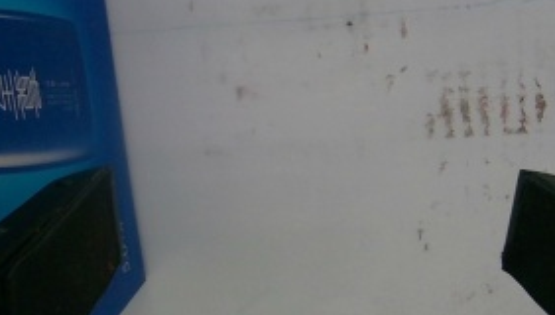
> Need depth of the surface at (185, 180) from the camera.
around 10.6 in
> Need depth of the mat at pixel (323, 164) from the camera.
around 10.5 in
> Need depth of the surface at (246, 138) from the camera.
around 10.4 in
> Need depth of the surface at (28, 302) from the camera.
around 2.5 in
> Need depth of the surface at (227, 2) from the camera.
around 9.9 in
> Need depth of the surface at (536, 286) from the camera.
around 3.4 in
